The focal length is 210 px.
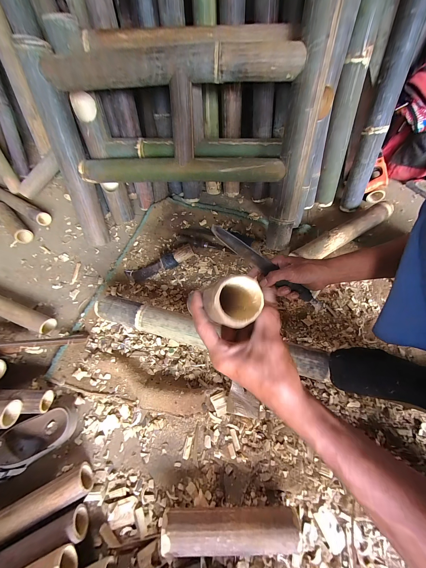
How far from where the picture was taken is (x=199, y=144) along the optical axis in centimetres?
62.0

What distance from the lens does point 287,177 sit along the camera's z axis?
0.57 meters

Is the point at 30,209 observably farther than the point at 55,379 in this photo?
Yes

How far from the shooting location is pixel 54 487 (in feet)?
1.38

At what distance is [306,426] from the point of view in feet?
0.70

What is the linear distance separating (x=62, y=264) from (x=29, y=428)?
48.6cm

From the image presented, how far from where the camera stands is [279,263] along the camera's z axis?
0.43 metres

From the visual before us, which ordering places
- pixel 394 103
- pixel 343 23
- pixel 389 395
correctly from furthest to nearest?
pixel 394 103
pixel 343 23
pixel 389 395

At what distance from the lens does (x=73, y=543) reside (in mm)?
387

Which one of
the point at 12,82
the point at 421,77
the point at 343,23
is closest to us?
the point at 343,23

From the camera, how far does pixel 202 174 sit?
0.59 meters

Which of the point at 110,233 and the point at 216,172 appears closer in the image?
the point at 216,172

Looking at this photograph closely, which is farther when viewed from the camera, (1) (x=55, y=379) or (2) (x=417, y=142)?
(2) (x=417, y=142)

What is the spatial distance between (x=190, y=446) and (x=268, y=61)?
869 mm

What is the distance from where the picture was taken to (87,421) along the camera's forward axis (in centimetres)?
51.5

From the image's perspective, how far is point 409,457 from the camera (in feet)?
1.42

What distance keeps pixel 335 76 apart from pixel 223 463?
937mm

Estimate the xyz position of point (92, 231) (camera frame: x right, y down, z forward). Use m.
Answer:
(-0.401, -0.175, 0.705)

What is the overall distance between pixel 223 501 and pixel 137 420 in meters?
0.25

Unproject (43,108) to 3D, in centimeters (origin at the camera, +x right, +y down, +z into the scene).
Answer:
(-41.7, -43.3, 52.1)

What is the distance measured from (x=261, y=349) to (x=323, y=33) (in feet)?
2.00

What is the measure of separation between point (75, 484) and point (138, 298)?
1.414ft

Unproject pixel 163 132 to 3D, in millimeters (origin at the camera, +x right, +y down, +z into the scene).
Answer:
(-168, -513, 713)
